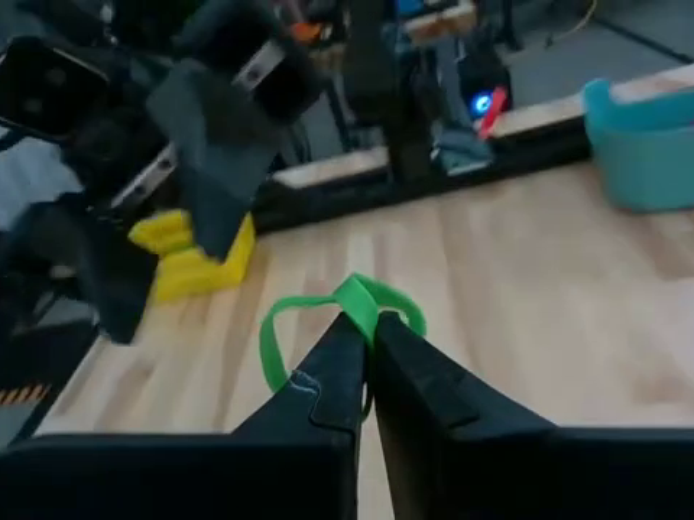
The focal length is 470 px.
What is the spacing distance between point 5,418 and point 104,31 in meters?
2.039

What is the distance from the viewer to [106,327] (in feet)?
0.591

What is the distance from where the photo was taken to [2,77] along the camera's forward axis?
0.602 ft

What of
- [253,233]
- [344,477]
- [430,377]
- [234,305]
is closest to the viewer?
[344,477]

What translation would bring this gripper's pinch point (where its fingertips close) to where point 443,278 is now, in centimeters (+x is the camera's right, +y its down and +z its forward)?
(7.7, -0.2, 30.2)

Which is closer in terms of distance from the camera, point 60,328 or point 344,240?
point 344,240

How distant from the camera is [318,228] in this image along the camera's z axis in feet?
1.804

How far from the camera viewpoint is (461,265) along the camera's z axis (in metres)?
0.420

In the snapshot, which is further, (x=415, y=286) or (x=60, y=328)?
(x=60, y=328)

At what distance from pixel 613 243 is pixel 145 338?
1.430 feet

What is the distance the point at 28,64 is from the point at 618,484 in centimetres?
23.3

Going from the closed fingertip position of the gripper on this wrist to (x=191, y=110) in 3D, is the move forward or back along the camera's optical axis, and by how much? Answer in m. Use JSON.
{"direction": "forward", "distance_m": 0.077}

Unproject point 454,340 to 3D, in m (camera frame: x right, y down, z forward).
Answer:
(0.079, 0.059, 0.350)

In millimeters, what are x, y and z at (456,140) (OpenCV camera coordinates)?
(122, -134, 533)

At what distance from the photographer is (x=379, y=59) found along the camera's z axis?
0.448m

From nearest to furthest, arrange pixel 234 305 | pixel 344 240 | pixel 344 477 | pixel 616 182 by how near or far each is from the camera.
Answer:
pixel 344 477 → pixel 616 182 → pixel 234 305 → pixel 344 240

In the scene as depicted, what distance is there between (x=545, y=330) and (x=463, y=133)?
276mm

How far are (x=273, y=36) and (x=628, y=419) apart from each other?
271mm

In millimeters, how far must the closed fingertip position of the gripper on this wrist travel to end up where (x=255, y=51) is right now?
146

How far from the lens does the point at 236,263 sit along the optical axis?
0.488m

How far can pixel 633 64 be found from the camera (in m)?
2.574

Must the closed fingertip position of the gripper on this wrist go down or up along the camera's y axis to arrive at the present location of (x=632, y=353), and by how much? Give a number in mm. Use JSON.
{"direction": "down", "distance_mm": 41}

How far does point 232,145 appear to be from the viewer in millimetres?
203

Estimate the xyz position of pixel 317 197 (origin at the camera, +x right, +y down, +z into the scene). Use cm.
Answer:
(-3.6, -7.5, 56.2)

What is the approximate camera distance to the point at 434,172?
1.730ft

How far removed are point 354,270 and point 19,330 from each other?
243.4 centimetres

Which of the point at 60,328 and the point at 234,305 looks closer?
the point at 234,305
